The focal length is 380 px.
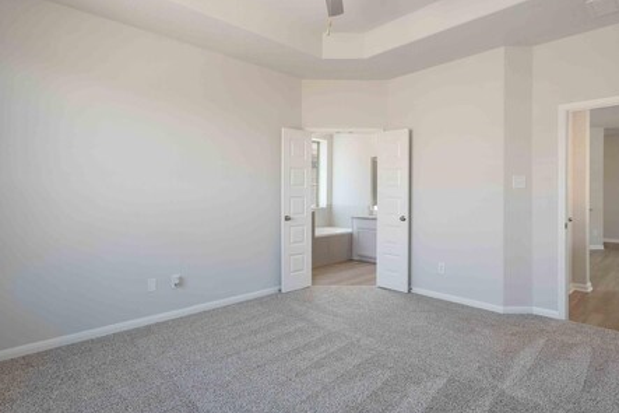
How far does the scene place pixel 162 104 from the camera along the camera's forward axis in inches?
146

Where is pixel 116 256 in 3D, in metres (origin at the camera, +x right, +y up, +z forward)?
(-1.71, -0.44, 3.52)

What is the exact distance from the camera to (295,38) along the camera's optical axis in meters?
3.80

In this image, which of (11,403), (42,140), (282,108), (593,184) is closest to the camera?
(11,403)

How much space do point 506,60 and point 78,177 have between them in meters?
4.12

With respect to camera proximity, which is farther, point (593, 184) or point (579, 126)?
point (593, 184)

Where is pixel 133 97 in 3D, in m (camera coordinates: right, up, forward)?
(-1.59, 1.00, 3.53)

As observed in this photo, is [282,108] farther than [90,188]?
Yes

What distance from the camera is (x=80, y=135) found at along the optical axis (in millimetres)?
3263

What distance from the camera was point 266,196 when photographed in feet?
15.0

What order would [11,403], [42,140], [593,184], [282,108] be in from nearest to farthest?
[11,403]
[42,140]
[282,108]
[593,184]

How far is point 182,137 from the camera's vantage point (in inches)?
152

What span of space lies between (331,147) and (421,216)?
371 cm

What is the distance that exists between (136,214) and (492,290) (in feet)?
11.9

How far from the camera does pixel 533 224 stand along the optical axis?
369cm

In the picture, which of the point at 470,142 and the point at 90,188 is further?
the point at 470,142

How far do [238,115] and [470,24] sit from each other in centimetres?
253

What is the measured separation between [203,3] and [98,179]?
5.72 feet

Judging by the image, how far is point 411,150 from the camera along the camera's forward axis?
4.58 meters

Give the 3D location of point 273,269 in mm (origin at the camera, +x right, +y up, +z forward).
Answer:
(-426, -764, 4671)

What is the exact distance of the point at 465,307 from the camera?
3.98 m

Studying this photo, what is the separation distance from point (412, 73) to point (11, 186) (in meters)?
4.10

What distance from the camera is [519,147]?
12.1 ft
